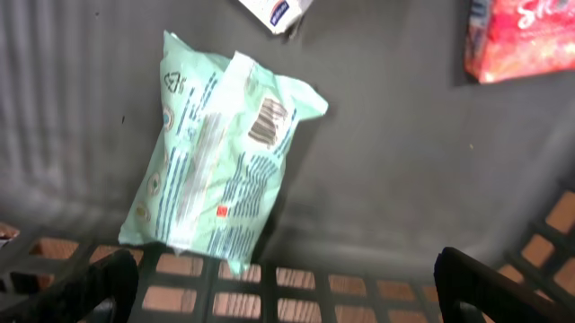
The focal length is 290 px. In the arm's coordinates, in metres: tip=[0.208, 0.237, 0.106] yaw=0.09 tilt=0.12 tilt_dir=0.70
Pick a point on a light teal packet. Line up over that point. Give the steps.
Light teal packet: pixel (236, 107)
Spot straight below the gripper: (274, 180)
Offset right in the picture: about -0.016 m
Offset up in the picture: about 0.041 m
Picture right, in the arm's axes = (cos(yaw), sin(yaw)) = (cos(0.09), sin(0.09)) = (0.996, 0.090)
Picture up, in the arm's axes = (-sin(yaw), cos(yaw)) = (-0.090, 0.996)
Move = offset right * picture right + offset up * picture up = -0.016 * (0.996, 0.090) + 0.041 * (-0.090, 0.996) = (-0.020, 0.039) m
New position = tip + move = (0.208, 0.237) + (-0.020, 0.039) = (0.188, 0.276) m
Length of the move = sqrt((-0.020)^2 + 0.039^2) = 0.044 m
Lined up to begin with (within 0.02 m)? 0.044 >= 0.02, so no
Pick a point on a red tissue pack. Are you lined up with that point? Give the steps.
Red tissue pack: pixel (519, 45)
Spot straight below the gripper: (274, 180)
Offset right in the picture: about 0.125 m
Offset up in the picture: about 0.068 m
Picture right, in the arm's axes = (cos(yaw), sin(yaw)) = (cos(0.09), sin(0.09)) = (0.996, 0.090)
Picture up, in the arm's axes = (-sin(yaw), cos(yaw)) = (-0.090, 0.996)
Move = offset right * picture right + offset up * picture up = 0.125 * (0.996, 0.090) + 0.068 * (-0.090, 0.996) = (0.118, 0.079) m
New position = tip + move = (0.208, 0.237) + (0.118, 0.079) = (0.326, 0.316) m
Length of the move = sqrt(0.118^2 + 0.079^2) = 0.142 m
Lined up (within 0.02 m)? 0.142 >= 0.02, so no
